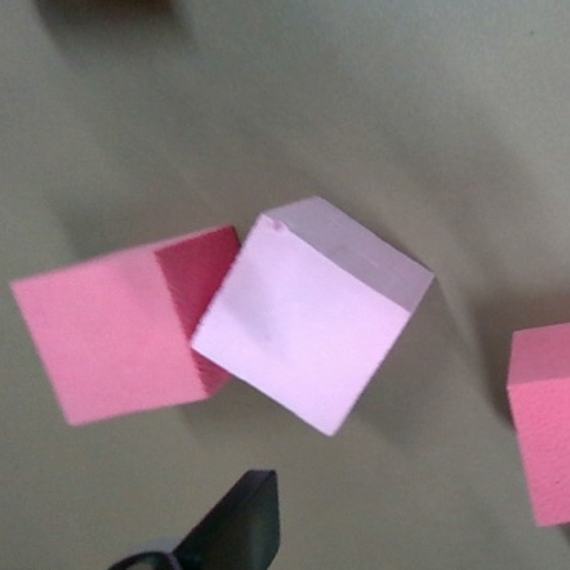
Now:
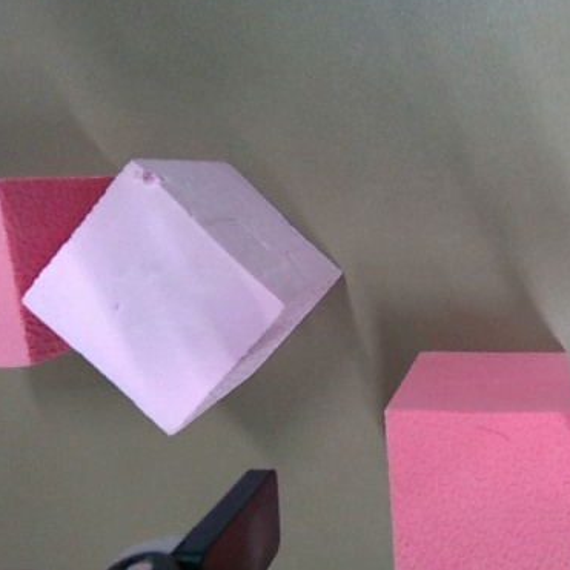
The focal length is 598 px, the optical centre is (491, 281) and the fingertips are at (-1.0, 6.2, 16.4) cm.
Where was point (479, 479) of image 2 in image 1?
out of view
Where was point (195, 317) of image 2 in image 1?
[335, 335]
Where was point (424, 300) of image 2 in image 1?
[510, 286]
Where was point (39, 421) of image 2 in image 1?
[195, 445]
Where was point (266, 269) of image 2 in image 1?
[384, 284]
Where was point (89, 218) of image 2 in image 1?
[235, 268]
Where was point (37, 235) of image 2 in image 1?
[189, 289]
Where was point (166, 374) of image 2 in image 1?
[319, 386]
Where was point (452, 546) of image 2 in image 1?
out of view
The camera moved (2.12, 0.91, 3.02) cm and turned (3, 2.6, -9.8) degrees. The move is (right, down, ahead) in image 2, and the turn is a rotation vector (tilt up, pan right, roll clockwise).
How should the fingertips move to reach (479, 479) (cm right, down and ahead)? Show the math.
Same point in image 1: out of view, so can't triangulate
Estimated depth ≈ 18.2 cm
Right of the camera = (x − centre x) × depth ÷ focal length = (479 − 491) × 18.2 ÷ 598 = -0.4 cm
Down from the camera = (y − centre y) × depth ÷ focal length = (479 − 281) × 18.2 ÷ 598 = 6.0 cm
From the fingertips = (right, down, depth) − fingertips = (-0.4, 6.0, 18.2) − (-1.0, 6.2, 16.4) = (0.6, -0.2, 1.8) cm
Between the fingers? no
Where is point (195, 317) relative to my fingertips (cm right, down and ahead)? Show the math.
Same point in image 1: (335, 335)
Lens distortion: small
Corrected for the turn = (335, 335) rotated by (-3, -2.6, 9.8) degrees = (295, 337)
Parallax in x = 295 − 195 = 100 px
Pixels from centre = 295 − 491 = -196 px
Depth = (focal length × move right − pixels from centre × move ahead) ÷ parallax = (598 × 2.12 − (-196) × 3.02) ÷ 100 = (1267.76 − (-591.92)) ÷ 100 = 1859.68 ÷ 100 = 18.6 cm
Right of the camera = (x − centre x) × depth ÷ focal length = (195 − 491) × 18.6 ÷ 598 = -9.2 cm
Down from the camera = (y − centre y) × depth ÷ focal length = (317 − 281) × 18.6 ÷ 598 = 1.1 cm
From the fingertips = (right, down, depth) − fingertips = (-9.2, 1.1, 18.6) − (-1.0, 6.2, 16.4) = (-8.2, -5.1, 2.2) cm
Between the fingers? no
